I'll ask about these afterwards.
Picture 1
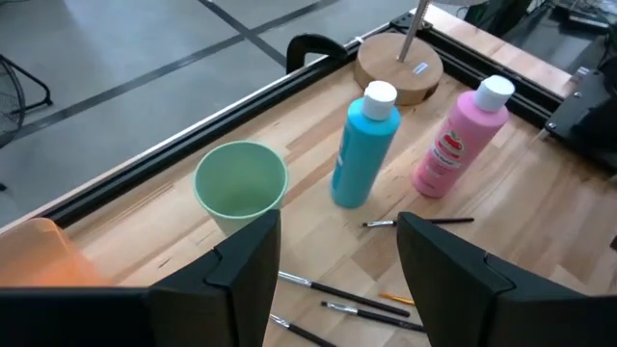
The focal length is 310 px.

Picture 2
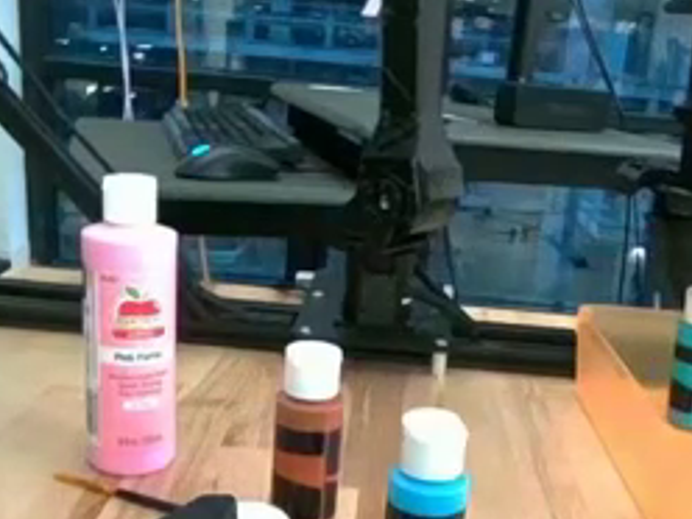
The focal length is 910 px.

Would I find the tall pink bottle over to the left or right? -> Left.
